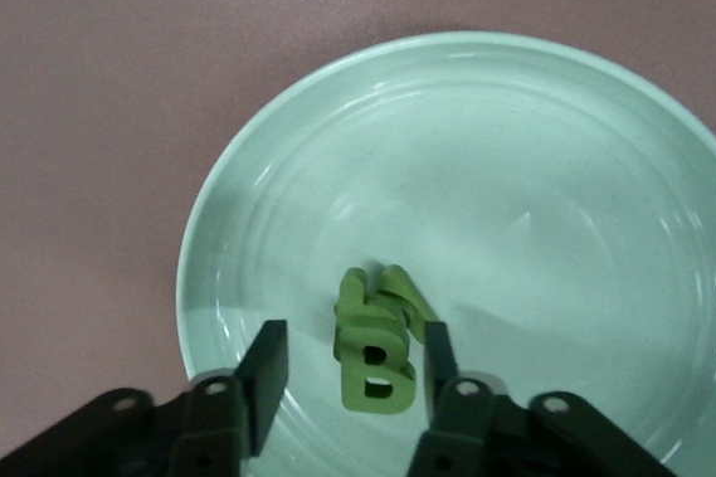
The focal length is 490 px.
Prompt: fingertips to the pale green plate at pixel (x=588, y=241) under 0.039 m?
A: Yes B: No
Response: B: No

